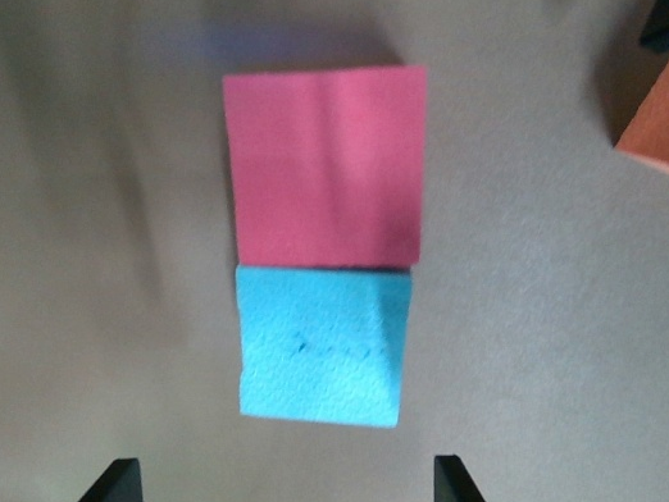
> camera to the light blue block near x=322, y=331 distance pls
17 cm from the camera.
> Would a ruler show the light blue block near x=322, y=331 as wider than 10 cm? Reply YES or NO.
NO
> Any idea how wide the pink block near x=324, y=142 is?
My estimate is 6 cm.
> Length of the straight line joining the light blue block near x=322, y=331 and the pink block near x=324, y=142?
6 cm or so.
